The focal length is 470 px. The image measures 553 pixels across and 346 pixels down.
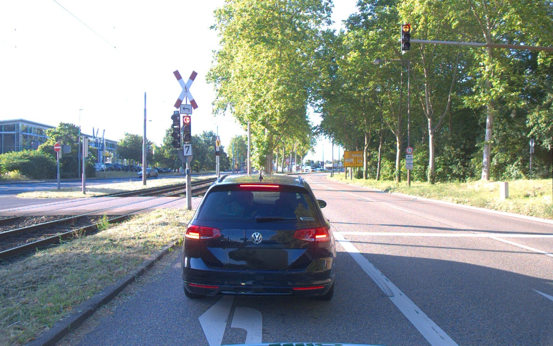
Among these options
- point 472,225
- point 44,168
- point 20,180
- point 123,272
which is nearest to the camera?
point 123,272

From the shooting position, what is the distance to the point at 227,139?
91.5ft

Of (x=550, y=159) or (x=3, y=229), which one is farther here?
(x=550, y=159)

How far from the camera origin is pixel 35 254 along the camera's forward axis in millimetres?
8958

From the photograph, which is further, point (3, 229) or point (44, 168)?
point (44, 168)

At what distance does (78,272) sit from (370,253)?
527 cm

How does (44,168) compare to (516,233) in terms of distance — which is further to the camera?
(44,168)

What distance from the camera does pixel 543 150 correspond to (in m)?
35.6

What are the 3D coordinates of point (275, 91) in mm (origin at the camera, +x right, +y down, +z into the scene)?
(-397, -5506, 34137)

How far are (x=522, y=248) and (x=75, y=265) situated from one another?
8.67 m

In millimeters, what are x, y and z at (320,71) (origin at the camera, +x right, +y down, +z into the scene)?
(3007, -7174, 35645)

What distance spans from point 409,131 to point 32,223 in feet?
232

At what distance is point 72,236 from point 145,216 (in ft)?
12.1

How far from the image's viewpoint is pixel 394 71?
181 ft

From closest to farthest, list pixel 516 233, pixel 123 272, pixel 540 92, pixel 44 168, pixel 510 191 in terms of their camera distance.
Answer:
1. pixel 123 272
2. pixel 516 233
3. pixel 510 191
4. pixel 540 92
5. pixel 44 168

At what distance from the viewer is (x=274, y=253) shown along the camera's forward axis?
15.4ft

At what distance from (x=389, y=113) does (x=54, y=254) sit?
45422 mm

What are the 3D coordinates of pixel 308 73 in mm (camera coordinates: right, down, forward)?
(2092, -7023, 35404)

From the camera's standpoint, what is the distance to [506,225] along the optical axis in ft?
46.7

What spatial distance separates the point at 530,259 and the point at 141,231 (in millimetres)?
7947

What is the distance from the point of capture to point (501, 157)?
4107cm

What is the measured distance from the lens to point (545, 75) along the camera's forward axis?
4028cm

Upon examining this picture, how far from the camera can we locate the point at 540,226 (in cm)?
1400
